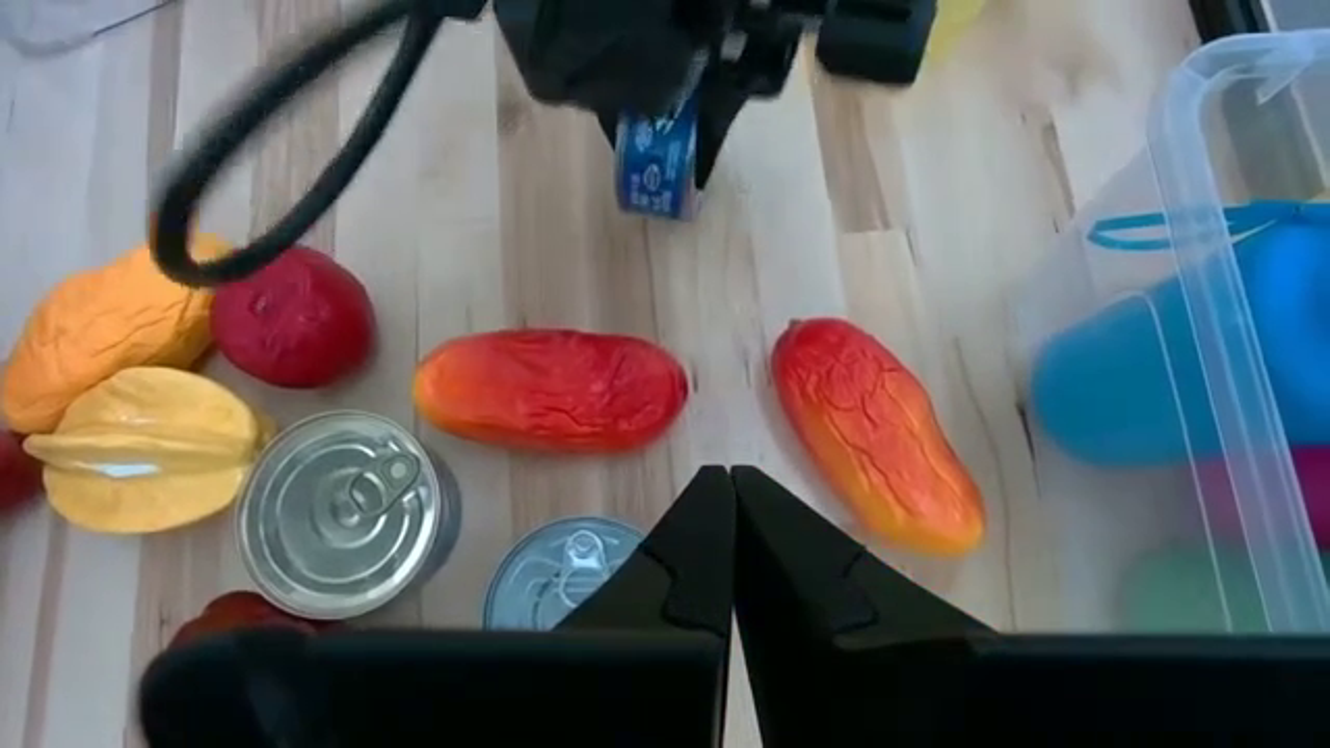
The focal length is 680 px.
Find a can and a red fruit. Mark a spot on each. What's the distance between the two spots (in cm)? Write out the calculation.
Can: at (348, 518), depth ~ 28.5 cm
Red fruit: at (294, 314), depth ~ 29.1 cm
Difference in the image plane ~ 9.1 cm
Depth difference = 29.1 - 28.5 = 0.6 cm
Distance = sqrt(difference in the image plane**2 + depth difference**2) = sqrt(9.1**2 + 0.6**2) = 9.1 cm
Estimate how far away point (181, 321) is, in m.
0.304
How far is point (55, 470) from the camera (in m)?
0.288
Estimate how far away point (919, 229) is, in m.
0.358
